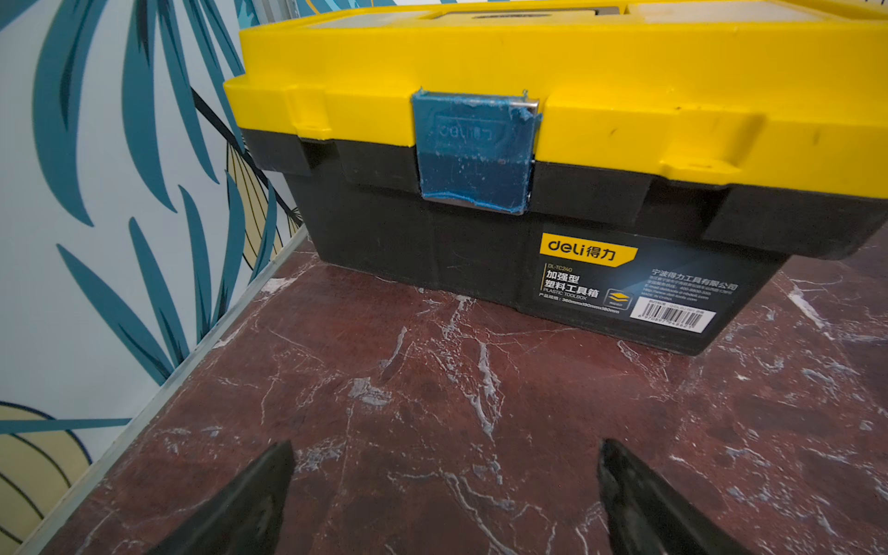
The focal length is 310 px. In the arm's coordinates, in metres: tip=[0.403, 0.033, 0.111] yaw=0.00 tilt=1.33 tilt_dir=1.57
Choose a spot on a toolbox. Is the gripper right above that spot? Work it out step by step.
Toolbox: at (587, 164)
Where the gripper would land: (446, 538)
Gap right in the image: about 0.070 m
Gap up in the image: about 0.105 m
Image right, in the arm's axes = (cos(yaw), sin(yaw)) = (cos(0.00), sin(0.00)) = (1.000, 0.000)
Image up, in the arm's axes = (-sin(yaw), cos(yaw)) = (0.000, 1.000)
Move = gap right * image right + gap up * image up = 0.070 * (1.000, 0.000) + 0.105 * (0.000, 1.000) = (0.070, 0.105) m
New position = tip + move = (0.403, 0.033) + (0.070, 0.105) = (0.473, 0.138) m
Length of the move = sqrt(0.070^2 + 0.105^2) = 0.126 m
Lined up (within 0.02 m)? 0.126 >= 0.02, so no
